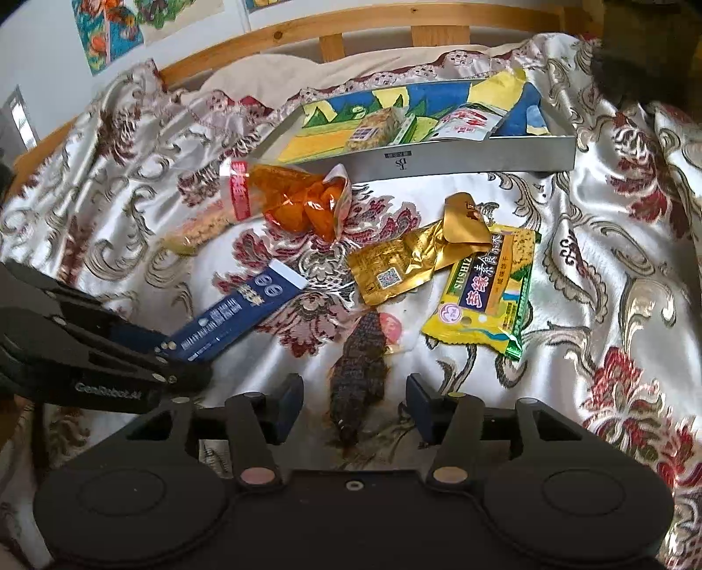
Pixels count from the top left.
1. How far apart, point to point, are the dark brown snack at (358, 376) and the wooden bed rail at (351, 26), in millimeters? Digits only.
676
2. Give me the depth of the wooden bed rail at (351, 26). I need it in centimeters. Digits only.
48.7
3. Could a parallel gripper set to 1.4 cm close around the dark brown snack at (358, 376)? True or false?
False.
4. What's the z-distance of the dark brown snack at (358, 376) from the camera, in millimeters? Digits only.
168
